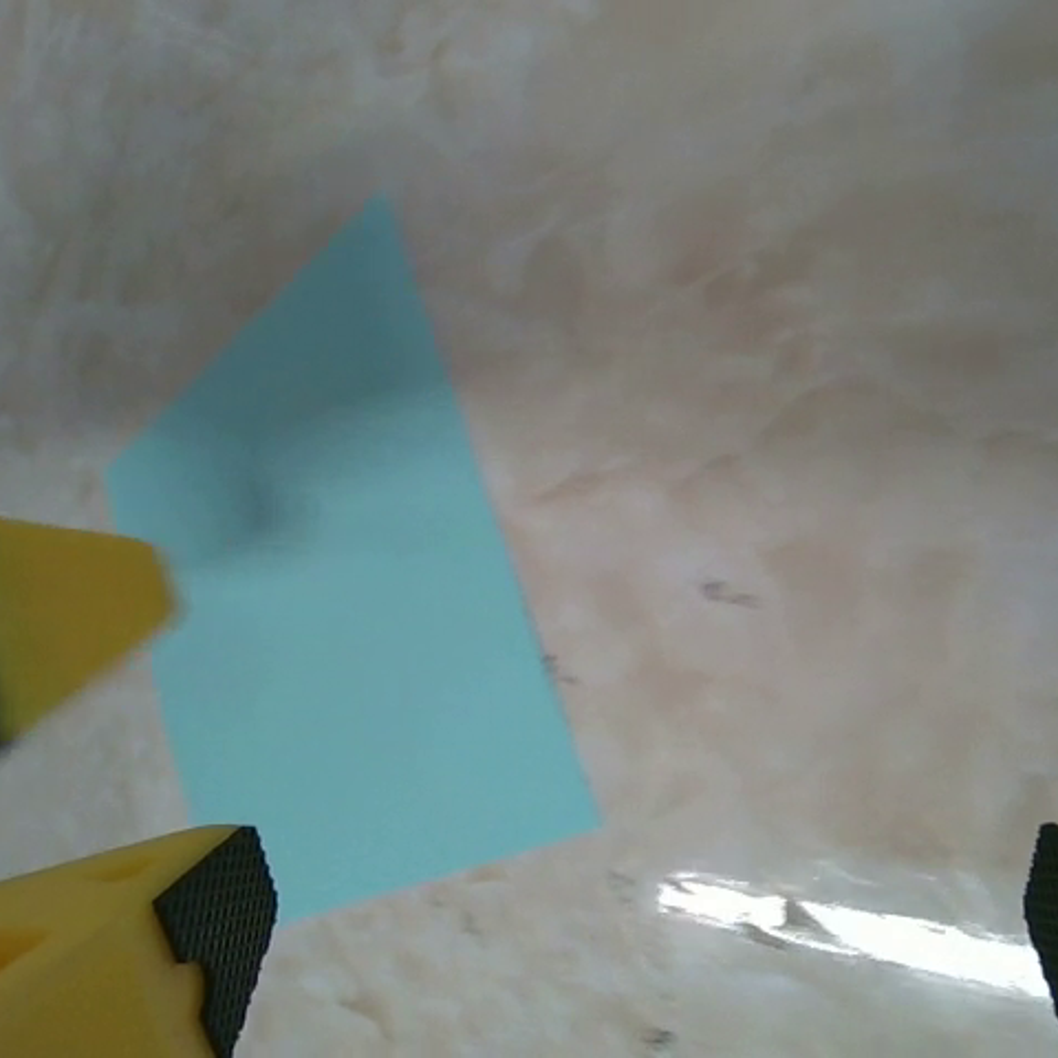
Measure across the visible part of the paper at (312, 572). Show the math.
True size ≈ 18.7 cm
Opposite edges: (234, 343), (418, 881)
Size in the image = √((418 − 234)² + (881 − 343)²) = 569 px
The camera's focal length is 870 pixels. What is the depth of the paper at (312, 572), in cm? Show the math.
Depth = focal length × true size ÷ size in the image = 870 × 18.7 ÷ 569 = 28.6 cm
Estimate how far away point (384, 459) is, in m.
0.254
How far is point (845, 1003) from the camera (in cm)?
18.2
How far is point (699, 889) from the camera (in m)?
0.200
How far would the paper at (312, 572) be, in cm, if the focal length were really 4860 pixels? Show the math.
Depth = focal length × true size ÷ size in the image = 4860 × 18.7 ÷ 569 = 159.7 cm
